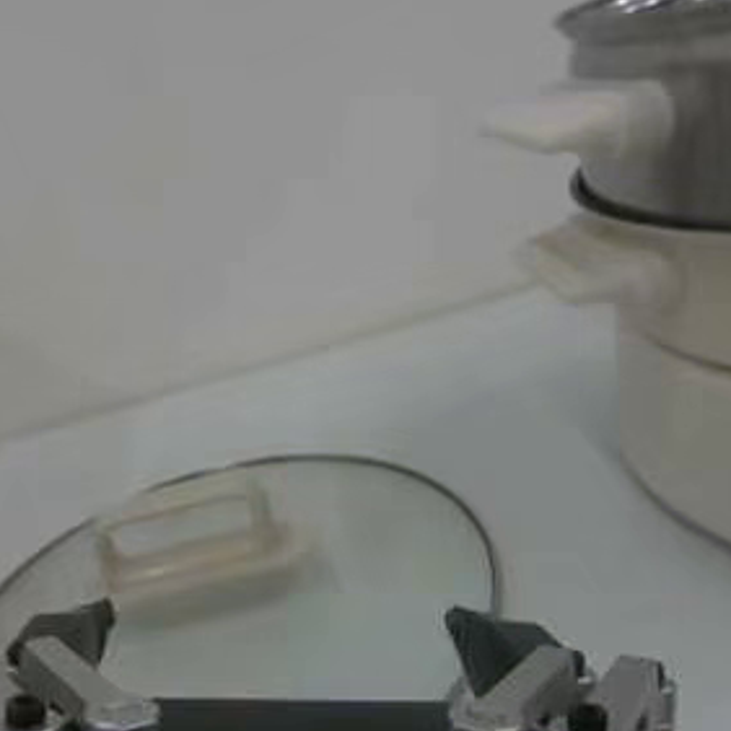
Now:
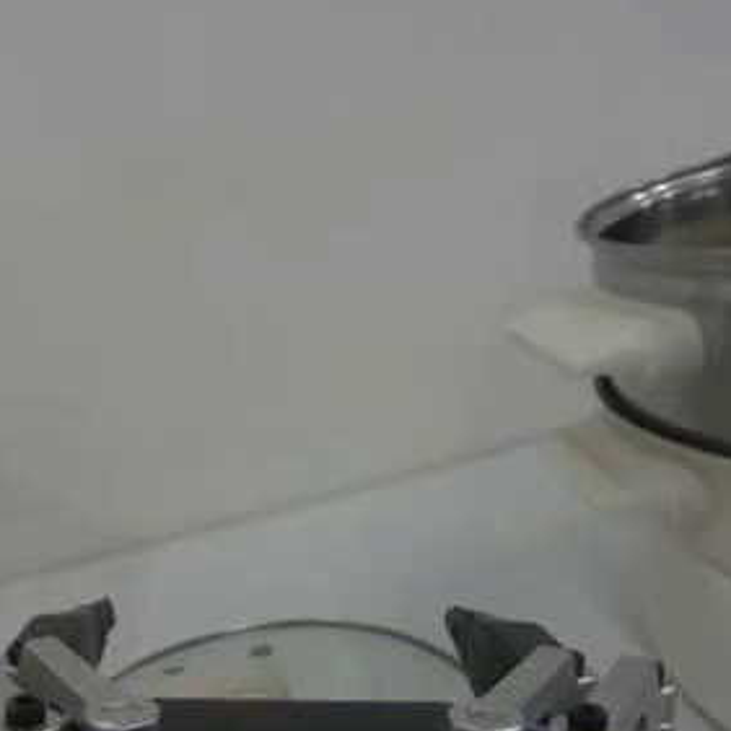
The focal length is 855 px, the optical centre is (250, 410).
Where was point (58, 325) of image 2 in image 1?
[35, 177]
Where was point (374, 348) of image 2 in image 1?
[357, 196]
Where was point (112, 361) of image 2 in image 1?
[92, 214]
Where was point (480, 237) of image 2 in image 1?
[465, 76]
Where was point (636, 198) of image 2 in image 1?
[619, 3]
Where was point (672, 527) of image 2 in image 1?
[642, 320]
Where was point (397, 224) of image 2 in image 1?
[379, 63]
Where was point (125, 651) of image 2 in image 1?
[112, 493]
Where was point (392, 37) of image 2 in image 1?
out of view
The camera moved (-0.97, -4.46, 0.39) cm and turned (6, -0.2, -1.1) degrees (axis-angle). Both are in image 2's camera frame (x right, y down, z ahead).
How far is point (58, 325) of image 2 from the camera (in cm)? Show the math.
Match in image 1: (35, 177)
Lens distortion: small
Without the rotation = (35, 177) rotated by (-6, 0.2, 1.1) degrees = (47, 267)
Disparity in y = 267 − 325 = -58 px
Pixels from centre = 267 − 410 = -143 px
Depth = (focal length × move down − pixels from centre × move ahead) / disparity = (855 × (-4.46) − (-143) × 0.39) / (-58) = (-3813.3 − (-55.77)) / (-58) = -3757.53 / (-58) = 64.8 cm
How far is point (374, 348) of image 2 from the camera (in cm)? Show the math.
Match in image 1: (357, 196)
Lens distortion: small
Without the rotation = (357, 196) rotated by (-6, 0.2, 1.1) degrees = (361, 291)
Disparity in y = 291 − 348 = -57 px
Pixels from centre = 291 − 410 = -119 px
Depth = (focal length × move down − pixels from centre × move ahead) / disparity = (855 × (-4.46) − (-119) × 0.39) / (-57) = (-3813.3 − (-46.41)) / (-57) = -3766.89 / (-57) = 66.1 cm
